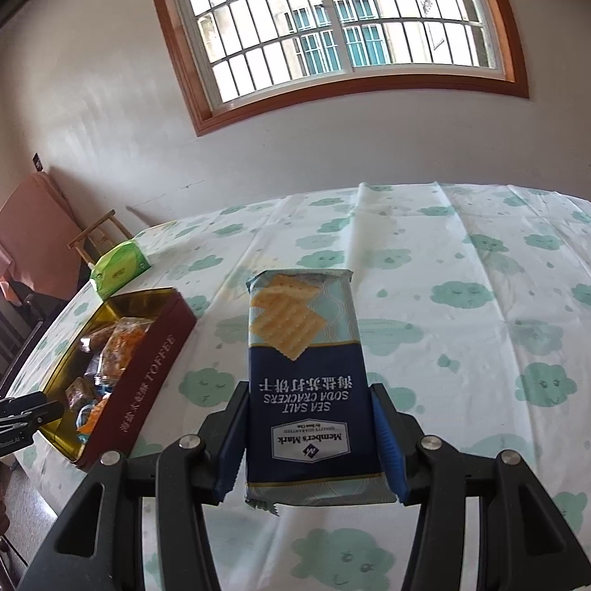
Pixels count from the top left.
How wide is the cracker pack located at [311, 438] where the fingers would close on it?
4.9 cm
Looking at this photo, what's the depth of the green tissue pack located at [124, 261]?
47.2 cm
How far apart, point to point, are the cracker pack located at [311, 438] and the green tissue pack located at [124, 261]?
55.3 cm
